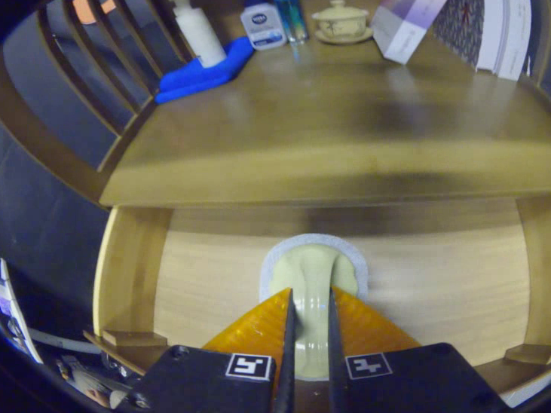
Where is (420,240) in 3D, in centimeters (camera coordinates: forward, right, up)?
(21.8, 15.0, -4.4)

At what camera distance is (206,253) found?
291 millimetres

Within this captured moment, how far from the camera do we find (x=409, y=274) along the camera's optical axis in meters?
0.208

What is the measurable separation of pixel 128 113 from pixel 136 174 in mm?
128

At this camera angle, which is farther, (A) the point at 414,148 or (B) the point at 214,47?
(B) the point at 214,47

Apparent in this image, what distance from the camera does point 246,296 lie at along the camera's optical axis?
252mm

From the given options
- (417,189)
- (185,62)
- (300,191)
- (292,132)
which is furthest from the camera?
(185,62)

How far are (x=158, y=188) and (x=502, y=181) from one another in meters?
0.300

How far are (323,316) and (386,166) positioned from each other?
0.122 m

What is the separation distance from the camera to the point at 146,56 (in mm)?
274

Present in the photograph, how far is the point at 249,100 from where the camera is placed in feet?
0.816

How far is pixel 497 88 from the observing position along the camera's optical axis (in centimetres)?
15.3

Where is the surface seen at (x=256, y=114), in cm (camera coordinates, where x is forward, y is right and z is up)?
(23.1, -2.2, 10.7)

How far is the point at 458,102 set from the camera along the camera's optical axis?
6.39 inches

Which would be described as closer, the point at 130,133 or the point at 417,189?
the point at 417,189

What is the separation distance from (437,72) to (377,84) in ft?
0.288

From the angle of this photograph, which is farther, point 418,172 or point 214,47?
point 214,47

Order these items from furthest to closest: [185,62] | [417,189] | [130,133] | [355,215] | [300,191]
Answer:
[185,62] → [130,133] → [355,215] → [300,191] → [417,189]

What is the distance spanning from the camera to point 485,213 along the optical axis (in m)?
0.199

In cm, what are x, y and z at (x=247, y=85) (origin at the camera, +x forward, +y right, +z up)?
(27.0, -4.1, 17.3)

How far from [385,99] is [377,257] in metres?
0.180

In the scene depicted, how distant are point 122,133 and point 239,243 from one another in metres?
0.237

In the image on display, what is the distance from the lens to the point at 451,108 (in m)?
0.162
